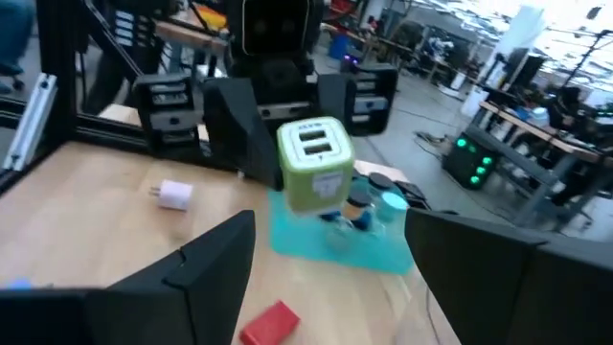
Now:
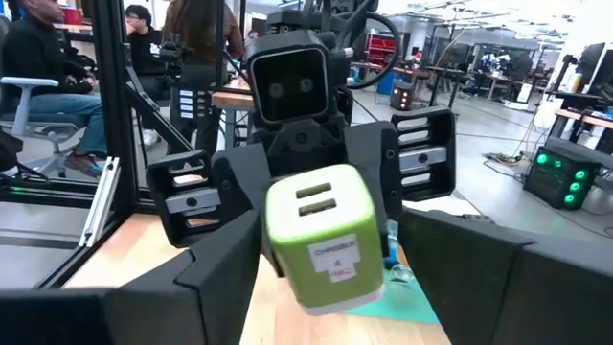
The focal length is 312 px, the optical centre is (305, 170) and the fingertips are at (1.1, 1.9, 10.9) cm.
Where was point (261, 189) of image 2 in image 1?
[251, 118]
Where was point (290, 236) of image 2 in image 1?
[302, 167]
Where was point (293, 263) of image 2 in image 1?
[297, 183]
